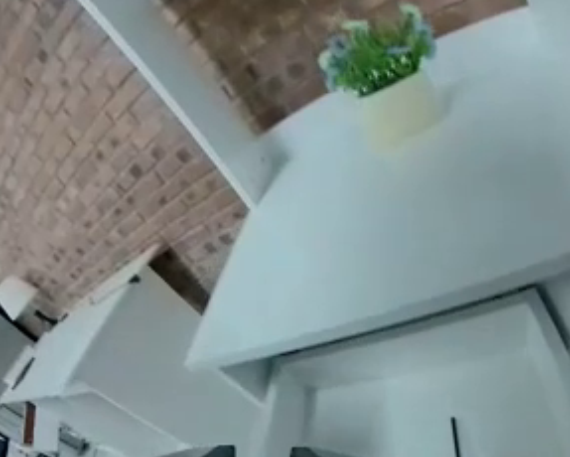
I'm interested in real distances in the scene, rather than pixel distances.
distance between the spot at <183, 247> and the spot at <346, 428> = 89.4 centimetres.
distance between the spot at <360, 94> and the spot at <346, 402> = 47.2 centimetres.
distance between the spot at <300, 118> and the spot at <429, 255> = 57.0 centimetres.
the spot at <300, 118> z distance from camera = 72.5 centimetres.
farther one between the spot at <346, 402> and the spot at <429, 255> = The spot at <346, 402>.
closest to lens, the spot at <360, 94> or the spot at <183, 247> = The spot at <360, 94>.
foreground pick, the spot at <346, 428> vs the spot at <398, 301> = The spot at <398, 301>.
